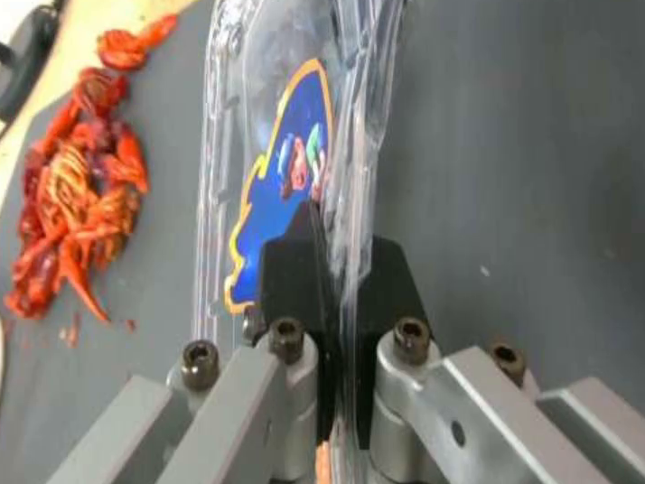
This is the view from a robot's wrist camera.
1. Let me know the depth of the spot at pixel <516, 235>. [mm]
172 millimetres
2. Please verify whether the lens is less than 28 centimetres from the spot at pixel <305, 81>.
yes
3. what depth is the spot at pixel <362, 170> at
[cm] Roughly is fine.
12 centimetres
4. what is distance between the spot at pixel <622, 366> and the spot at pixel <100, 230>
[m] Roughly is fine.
0.31 metres
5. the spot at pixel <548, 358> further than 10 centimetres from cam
yes
